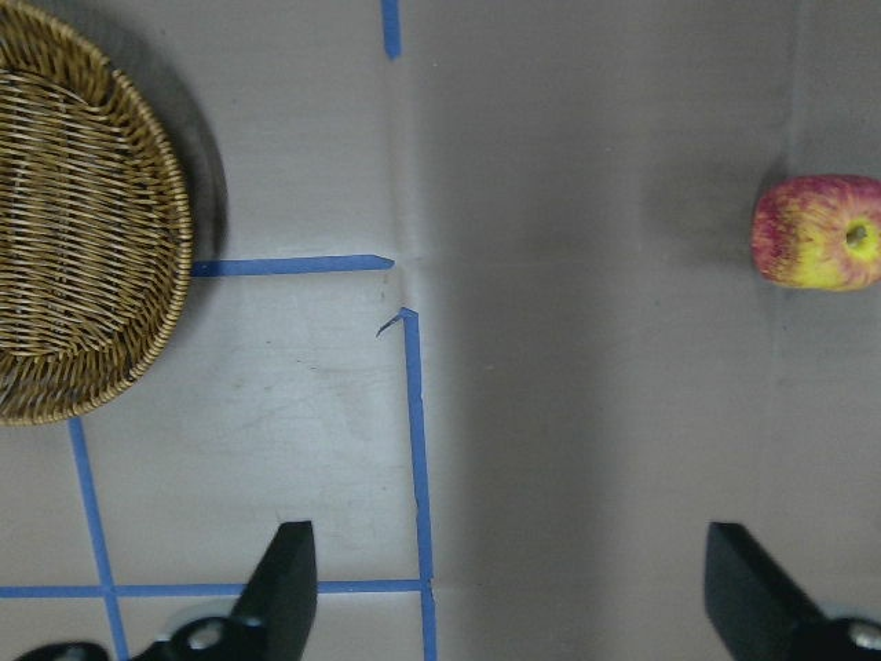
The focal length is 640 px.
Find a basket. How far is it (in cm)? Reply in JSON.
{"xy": [97, 221], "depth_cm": 39.6}
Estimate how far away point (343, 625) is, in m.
0.472
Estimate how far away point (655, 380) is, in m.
0.419
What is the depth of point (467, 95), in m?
0.377
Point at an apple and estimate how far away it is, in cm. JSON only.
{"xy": [815, 223], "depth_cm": 34.7}
